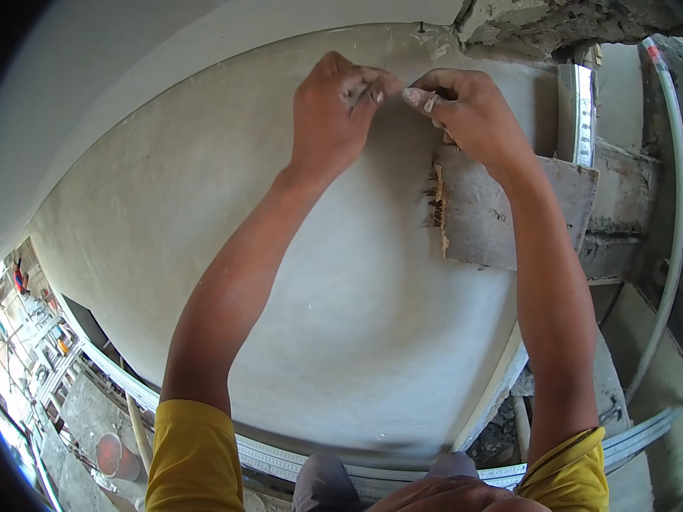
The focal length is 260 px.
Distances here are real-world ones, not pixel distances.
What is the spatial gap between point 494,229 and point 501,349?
265 mm

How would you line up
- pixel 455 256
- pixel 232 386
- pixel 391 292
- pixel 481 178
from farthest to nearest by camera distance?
pixel 232 386 → pixel 391 292 → pixel 455 256 → pixel 481 178

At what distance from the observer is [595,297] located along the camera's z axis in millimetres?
1030

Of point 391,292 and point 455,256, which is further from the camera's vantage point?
point 391,292

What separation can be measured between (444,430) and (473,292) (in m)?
0.549

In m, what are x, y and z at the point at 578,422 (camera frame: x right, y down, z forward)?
(0.212, 0.156, 0.125)

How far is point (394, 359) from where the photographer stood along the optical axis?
0.456 m

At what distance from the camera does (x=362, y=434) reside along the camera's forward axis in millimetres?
695

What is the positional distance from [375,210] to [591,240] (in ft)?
4.418

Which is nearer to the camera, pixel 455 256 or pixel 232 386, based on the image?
pixel 455 256

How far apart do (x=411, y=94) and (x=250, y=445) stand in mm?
1107

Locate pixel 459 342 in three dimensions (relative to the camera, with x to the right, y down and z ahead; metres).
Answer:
(0.199, 0.148, 0.398)

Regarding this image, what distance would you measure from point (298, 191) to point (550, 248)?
222 millimetres

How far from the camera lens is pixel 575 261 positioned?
0.161m

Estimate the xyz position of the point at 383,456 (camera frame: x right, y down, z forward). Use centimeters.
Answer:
(14.5, 79.7, 81.3)

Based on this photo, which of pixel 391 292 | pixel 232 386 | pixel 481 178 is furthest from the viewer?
pixel 232 386

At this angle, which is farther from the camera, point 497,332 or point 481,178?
point 497,332

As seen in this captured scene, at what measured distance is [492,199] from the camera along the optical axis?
0.826ft

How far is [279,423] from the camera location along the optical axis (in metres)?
0.768

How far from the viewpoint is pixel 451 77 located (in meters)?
0.173

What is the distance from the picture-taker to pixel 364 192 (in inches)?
12.24

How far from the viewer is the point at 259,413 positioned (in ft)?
2.495

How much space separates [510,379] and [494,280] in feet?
0.761
